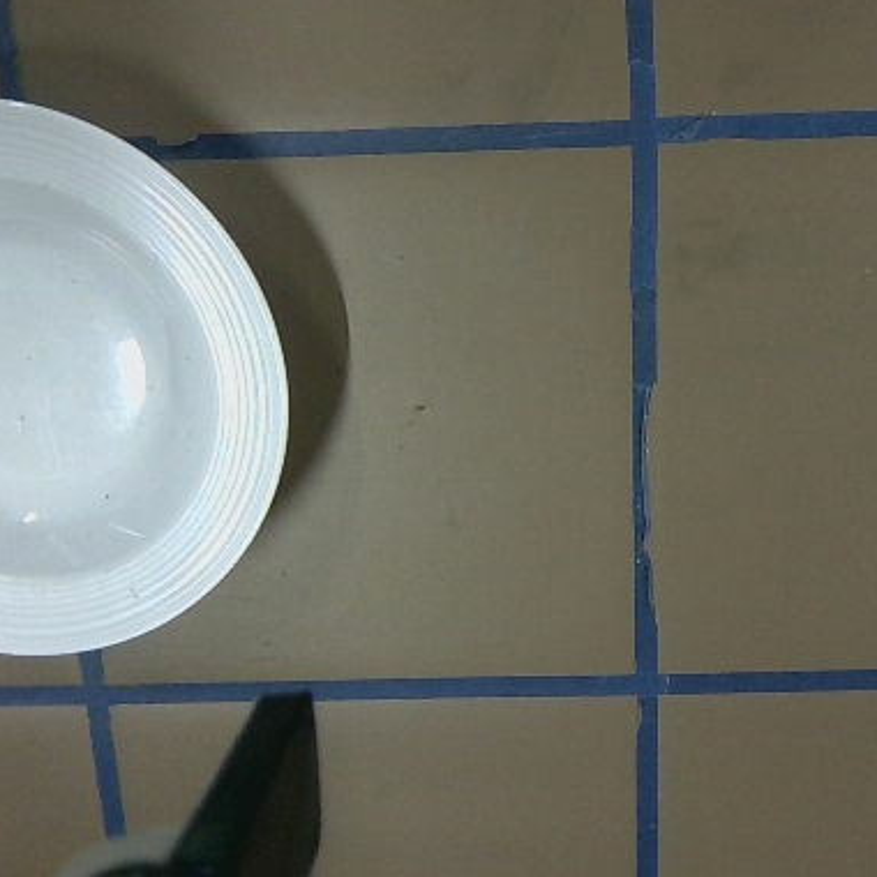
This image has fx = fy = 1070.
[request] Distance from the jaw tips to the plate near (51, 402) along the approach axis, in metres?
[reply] about 0.281 m
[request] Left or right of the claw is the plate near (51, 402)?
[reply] left
